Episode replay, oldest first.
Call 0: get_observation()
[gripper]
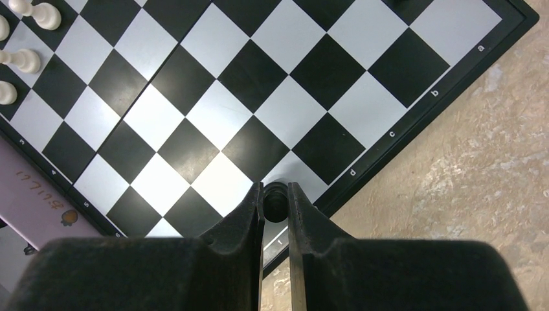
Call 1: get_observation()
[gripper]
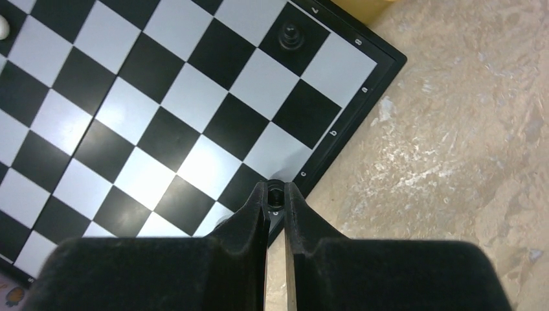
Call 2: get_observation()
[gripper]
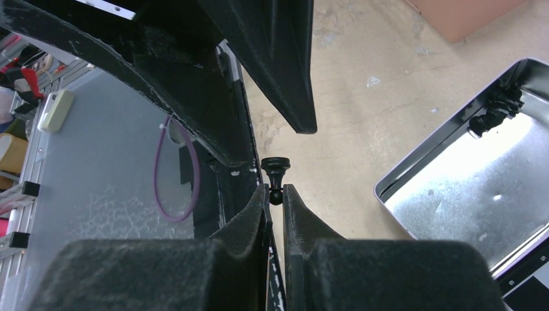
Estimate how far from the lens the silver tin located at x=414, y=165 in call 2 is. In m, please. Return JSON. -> {"value_m": 0.301}
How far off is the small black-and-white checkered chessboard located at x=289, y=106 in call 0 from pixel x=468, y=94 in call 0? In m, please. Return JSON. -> {"value_m": 0.108}
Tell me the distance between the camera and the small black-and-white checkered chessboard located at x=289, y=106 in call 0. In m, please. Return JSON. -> {"value_m": 0.168}
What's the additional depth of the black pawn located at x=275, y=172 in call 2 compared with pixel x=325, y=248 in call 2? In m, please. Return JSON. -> {"value_m": 0.112}
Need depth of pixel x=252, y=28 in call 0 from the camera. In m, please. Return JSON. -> {"value_m": 0.165}
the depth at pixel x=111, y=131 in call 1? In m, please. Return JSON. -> {"value_m": 0.180}
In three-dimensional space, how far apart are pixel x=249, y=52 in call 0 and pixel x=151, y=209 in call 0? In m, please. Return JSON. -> {"value_m": 0.123}
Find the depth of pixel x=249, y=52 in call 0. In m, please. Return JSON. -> {"value_m": 0.167}
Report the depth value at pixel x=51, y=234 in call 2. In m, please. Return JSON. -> {"value_m": 0.525}
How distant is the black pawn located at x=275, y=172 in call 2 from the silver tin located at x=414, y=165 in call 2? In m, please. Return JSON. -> {"value_m": 0.214}
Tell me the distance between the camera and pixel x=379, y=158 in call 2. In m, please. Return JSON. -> {"value_m": 0.327}
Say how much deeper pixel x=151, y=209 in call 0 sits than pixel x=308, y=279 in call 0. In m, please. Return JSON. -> {"value_m": 0.141}
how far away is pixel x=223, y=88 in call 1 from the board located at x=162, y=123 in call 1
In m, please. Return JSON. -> {"value_m": 0.045}
